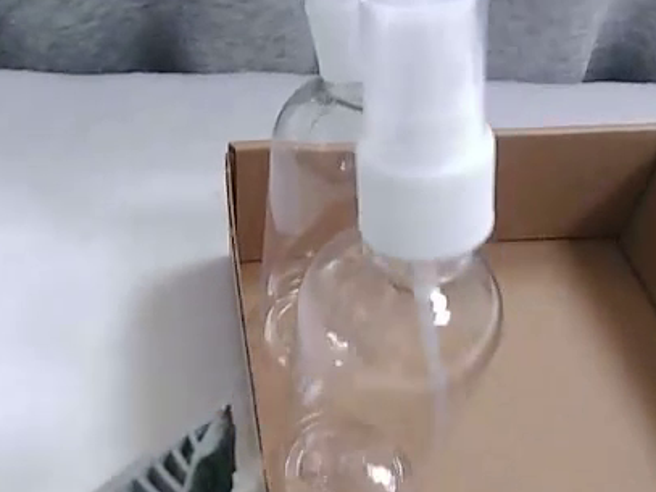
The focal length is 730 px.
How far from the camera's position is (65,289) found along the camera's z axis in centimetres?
26.0

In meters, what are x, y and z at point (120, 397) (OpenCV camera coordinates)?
(-0.067, 0.049, 0.229)

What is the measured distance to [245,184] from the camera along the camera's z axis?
10.06 inches

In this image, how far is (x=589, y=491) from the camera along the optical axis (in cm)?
22.4

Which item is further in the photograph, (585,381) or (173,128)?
(173,128)

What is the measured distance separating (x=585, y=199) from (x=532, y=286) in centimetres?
4.1

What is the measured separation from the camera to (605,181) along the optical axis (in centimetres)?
28.5

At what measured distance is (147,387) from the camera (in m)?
0.233

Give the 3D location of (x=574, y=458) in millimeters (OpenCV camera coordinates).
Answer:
(78, 67, 231)

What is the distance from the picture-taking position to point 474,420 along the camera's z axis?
9.32 inches

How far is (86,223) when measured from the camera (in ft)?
0.938

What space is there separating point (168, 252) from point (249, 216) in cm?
3.9

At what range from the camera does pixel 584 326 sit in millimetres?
270

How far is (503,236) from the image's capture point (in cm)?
30.0

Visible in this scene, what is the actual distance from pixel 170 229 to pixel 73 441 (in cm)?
9.8

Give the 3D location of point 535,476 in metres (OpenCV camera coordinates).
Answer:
(0.064, 0.071, 0.225)

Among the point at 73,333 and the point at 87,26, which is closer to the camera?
the point at 73,333

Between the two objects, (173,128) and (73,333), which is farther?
(173,128)

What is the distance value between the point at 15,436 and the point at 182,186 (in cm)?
12.8

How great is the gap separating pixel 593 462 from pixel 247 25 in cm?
24.5

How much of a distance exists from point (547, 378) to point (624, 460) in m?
0.035
